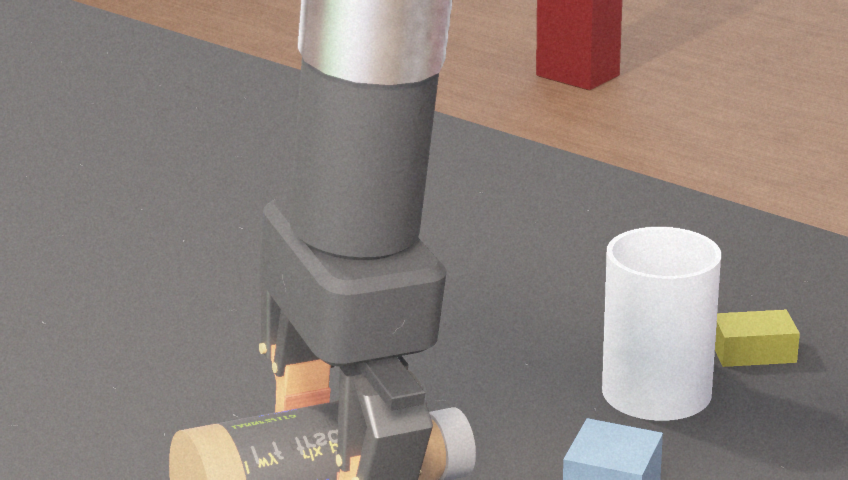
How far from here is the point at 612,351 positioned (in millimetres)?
994

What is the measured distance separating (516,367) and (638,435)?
0.16 meters

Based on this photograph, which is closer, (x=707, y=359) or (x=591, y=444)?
(x=591, y=444)

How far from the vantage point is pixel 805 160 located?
3292mm

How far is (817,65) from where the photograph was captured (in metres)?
3.74

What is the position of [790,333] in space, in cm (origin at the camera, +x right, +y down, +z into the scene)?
(22.3, 5.7, 104.0)

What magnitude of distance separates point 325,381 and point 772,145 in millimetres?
2748

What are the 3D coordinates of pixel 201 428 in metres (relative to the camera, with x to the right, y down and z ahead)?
(-0.088, 0.075, 0.680)

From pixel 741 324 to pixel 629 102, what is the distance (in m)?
2.56

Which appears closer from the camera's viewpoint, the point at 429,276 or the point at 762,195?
the point at 429,276

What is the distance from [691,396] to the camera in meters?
0.99

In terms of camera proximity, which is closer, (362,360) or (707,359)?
(362,360)

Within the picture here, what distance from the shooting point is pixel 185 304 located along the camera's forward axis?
3.708ft

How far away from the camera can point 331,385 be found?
1035 mm

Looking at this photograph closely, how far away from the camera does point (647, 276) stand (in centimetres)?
95.5

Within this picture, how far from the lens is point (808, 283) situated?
1141mm

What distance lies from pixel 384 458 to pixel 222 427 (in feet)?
0.26
